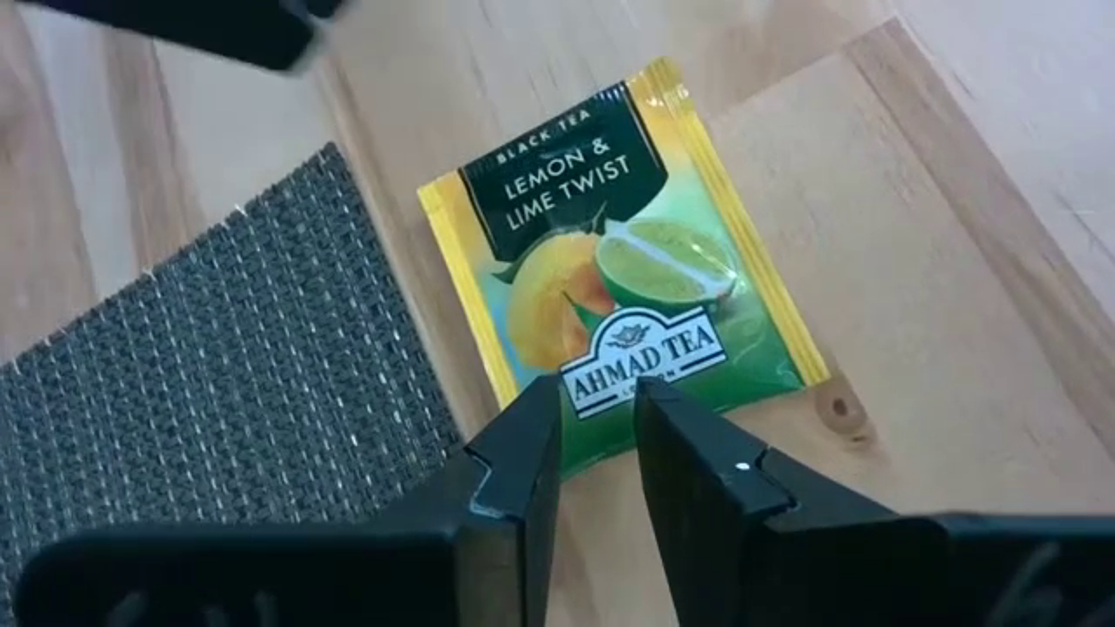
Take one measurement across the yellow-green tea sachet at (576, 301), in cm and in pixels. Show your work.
Actual size ≈ 6.5 cm
Edge pixels: (481, 350), (749, 215)
Size in pixels = √((749 - 481)² + (350 - 215)²) = 300 px
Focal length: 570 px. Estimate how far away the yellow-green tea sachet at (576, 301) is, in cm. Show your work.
Distance = focal length × actual size / size in pixels = 570 × 6.5 / 300 = 12.3 cm
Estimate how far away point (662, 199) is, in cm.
12.1
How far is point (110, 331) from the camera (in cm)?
16.6
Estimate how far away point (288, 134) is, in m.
0.158
